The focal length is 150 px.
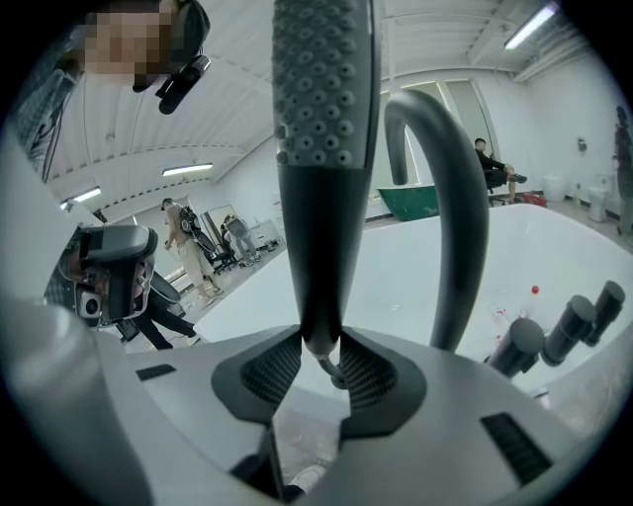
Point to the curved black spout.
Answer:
(455, 198)

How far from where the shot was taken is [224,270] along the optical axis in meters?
3.769

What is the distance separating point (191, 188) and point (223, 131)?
2.447 meters

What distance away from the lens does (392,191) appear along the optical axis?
2248 millimetres

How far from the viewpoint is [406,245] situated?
0.703m

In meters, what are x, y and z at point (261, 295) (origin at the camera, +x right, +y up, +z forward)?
(-0.240, -0.182, 0.591)

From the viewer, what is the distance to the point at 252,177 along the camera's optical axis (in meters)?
3.753

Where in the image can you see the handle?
(318, 341)

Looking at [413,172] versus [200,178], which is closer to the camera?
[413,172]

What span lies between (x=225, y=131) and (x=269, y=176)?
1.532m

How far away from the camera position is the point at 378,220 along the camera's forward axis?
3.086 metres

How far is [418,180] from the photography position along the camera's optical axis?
2.575 m

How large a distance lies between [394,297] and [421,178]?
2971mm

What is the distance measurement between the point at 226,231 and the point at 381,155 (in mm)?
3929

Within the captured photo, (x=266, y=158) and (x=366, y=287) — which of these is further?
(x=266, y=158)

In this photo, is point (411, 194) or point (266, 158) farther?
point (266, 158)

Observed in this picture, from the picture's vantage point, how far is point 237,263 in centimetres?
388.0

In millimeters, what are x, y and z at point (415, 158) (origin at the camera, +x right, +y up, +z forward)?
(1943, 1871, 2396)

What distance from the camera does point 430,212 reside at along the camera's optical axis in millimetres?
2174
